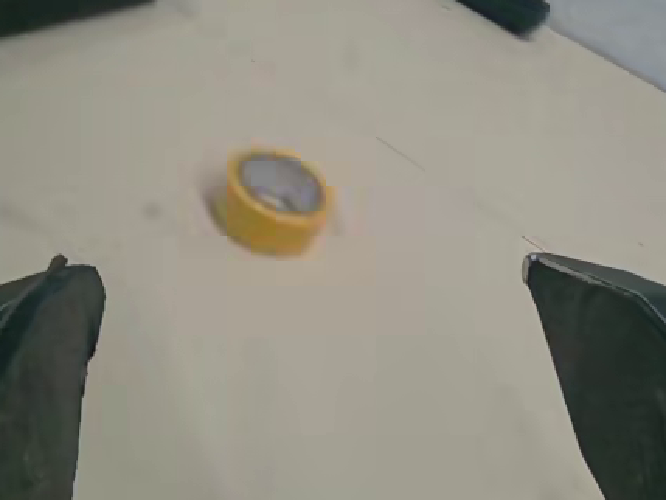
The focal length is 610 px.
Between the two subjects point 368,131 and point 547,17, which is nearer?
point 368,131

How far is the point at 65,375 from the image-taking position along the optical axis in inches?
3.08

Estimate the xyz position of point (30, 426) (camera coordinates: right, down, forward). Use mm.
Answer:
(-34, 20, 66)

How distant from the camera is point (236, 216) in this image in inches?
9.12

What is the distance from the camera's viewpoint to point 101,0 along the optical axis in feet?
1.02

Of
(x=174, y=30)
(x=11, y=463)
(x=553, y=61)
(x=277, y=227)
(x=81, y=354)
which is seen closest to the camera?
(x=11, y=463)

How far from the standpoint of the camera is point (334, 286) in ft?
0.78

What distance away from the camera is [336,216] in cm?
26.9

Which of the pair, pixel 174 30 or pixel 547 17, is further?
pixel 547 17

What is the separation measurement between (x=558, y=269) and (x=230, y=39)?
304 millimetres

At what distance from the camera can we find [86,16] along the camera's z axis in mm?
308

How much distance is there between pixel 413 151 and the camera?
34.0cm

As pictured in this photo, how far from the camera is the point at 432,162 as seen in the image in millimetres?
339

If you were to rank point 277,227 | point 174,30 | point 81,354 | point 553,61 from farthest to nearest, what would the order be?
point 553,61 → point 174,30 → point 277,227 → point 81,354

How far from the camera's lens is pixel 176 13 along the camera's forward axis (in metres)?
0.35

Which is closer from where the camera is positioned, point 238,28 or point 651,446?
point 651,446

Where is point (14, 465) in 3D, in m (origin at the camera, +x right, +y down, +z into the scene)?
(-0.033, 0.023, 0.062)

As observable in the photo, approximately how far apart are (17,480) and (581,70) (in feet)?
1.96

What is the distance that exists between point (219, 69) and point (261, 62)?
0.107 feet

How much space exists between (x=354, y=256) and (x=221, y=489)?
0.12m

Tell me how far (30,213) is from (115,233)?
30 mm

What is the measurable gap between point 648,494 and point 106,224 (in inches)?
7.29

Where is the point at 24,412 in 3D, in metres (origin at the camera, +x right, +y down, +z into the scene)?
(-0.034, 0.018, 0.065)
